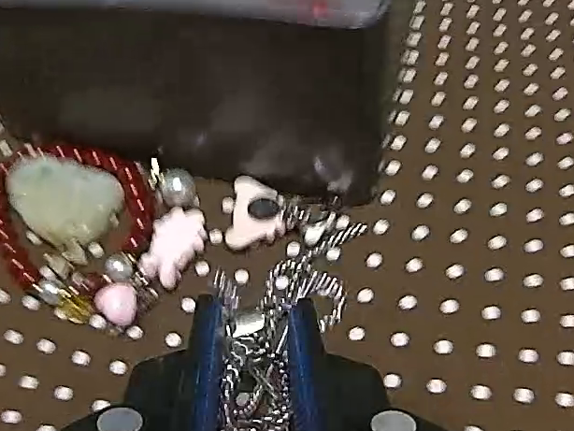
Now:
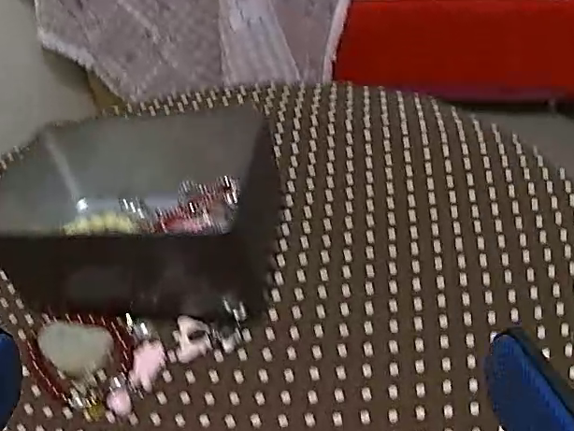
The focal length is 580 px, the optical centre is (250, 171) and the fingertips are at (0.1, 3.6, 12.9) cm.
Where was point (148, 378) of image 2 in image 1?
[172, 267]
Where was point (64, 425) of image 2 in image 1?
[21, 325]
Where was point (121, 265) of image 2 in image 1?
[156, 86]
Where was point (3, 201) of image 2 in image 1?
out of view
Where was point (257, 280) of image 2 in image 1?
[375, 141]
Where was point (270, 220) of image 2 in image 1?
[397, 60]
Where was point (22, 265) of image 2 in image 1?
[4, 58]
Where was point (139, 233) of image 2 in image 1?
[211, 15]
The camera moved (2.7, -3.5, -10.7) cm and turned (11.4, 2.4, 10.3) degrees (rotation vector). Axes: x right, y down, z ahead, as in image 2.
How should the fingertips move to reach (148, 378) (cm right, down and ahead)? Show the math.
In image 1: (172, 267)
Lens distortion: too large to triangulate
Depth ≈ 25.9 cm
Right of the camera ≈ -4.8 cm
Down from the camera ≈ 9.8 cm
From the fingertips = (right, down, depth) − fingertips = (-4.8, 9.8, 25.9) − (0.1, 3.6, 12.9) = (-4.9, 6.2, 13.0) cm
Between the fingers? no
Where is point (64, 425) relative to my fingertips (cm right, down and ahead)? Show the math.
In image 1: (21, 325)
Lens distortion: too large to triangulate
Depth ≈ 25.0 cm
Right of the camera ≈ -9.0 cm
Down from the camera ≈ 12.3 cm
From the fingertips = (right, down, depth) − fingertips = (-9.0, 12.3, 25.0) − (0.1, 3.6, 12.9) = (-9.1, 8.7, 12.1) cm
Between the fingers? no
